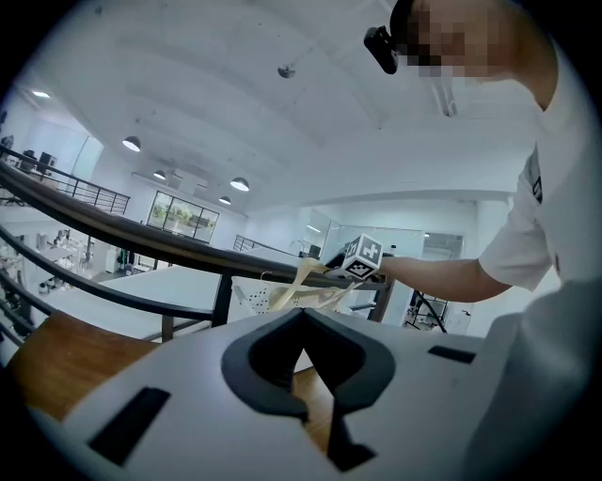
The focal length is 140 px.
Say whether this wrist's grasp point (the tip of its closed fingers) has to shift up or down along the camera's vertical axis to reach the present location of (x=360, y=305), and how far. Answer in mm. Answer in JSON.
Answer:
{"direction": "down", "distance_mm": 506}

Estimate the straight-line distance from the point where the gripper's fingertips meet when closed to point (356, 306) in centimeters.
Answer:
113.1

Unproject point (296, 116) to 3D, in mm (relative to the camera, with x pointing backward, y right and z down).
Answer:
(-2361, -60, -2503)

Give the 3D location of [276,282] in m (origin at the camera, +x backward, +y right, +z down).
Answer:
(-0.541, -0.093, 0.169)

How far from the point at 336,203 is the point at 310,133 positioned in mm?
1743

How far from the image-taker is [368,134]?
208.6 centimetres

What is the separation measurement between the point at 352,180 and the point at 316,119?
4.998 feet

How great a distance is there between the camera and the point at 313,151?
326.0cm

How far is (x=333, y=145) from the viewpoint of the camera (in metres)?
2.764

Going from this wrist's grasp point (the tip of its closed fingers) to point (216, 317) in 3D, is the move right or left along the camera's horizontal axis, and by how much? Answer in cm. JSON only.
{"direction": "left", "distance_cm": 30.1}

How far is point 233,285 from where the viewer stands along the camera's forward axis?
0.424 metres

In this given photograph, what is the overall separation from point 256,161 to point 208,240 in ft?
13.552

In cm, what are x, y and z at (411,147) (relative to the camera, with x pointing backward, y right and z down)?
(-146.0, 154.9, -127.3)

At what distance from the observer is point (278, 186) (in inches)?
167.88

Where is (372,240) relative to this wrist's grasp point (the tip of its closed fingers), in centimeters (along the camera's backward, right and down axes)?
(-20.1, 16.3, -5.2)

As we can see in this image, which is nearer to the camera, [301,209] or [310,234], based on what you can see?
[301,209]

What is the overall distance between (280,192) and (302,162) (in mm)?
1049

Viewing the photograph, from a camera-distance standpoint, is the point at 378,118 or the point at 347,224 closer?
the point at 378,118

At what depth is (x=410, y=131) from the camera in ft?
4.843

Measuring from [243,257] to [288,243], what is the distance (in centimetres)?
314.6

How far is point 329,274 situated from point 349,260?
14.0cm

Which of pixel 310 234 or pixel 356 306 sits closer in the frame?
pixel 356 306

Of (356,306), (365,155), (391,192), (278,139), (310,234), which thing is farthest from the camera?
(310,234)

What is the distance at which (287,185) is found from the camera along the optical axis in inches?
152.82

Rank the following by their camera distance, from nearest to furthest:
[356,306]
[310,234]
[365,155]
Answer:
1. [356,306]
2. [365,155]
3. [310,234]

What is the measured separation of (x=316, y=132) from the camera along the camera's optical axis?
2.681 m

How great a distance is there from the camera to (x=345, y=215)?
4351 mm
